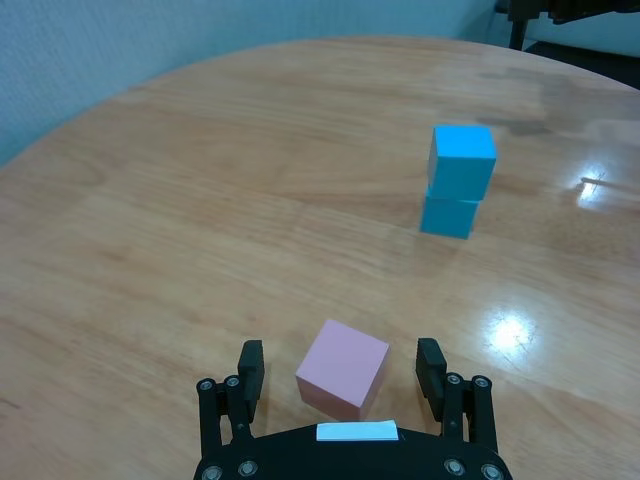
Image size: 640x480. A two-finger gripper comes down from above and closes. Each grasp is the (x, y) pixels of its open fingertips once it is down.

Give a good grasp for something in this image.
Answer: [[408, 181], [501, 189]]

